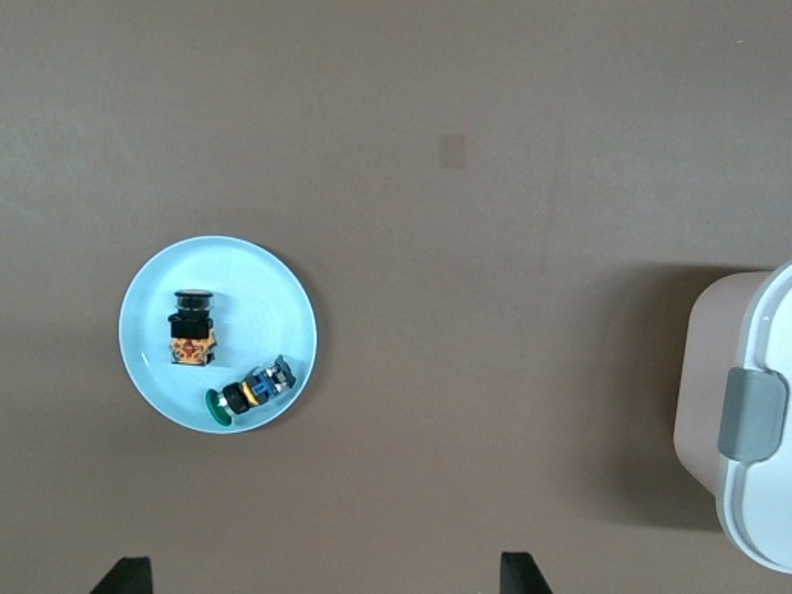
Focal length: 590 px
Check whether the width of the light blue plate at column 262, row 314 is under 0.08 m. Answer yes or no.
no
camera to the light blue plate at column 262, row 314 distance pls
55.4 cm
